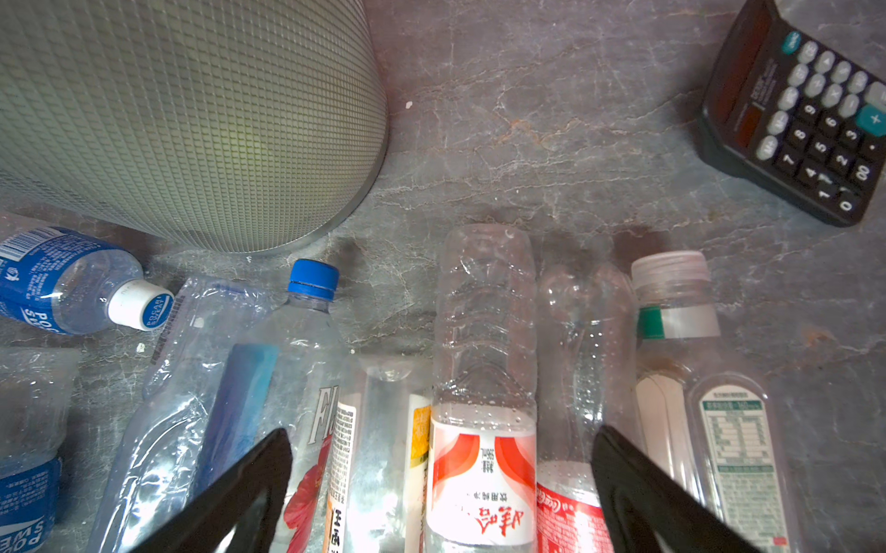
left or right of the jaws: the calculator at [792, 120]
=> right
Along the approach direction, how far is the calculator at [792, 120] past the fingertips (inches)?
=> 7.5 in
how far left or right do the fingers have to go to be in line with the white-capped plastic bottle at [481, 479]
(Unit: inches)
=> 0.8 in to the right
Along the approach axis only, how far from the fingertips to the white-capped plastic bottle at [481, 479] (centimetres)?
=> 3.4 cm
